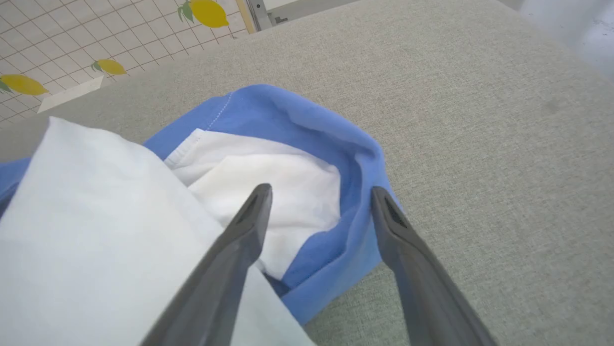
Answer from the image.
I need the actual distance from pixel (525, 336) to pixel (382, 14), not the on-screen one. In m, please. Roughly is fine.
Approx. 0.30 m.

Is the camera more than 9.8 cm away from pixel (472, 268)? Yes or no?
Yes.

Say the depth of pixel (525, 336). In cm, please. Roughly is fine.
Approx. 11 cm.

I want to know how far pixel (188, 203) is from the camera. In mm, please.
Approx. 147 mm.

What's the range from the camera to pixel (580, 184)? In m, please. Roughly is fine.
Approx. 0.14 m.

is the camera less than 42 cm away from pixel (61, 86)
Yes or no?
No.

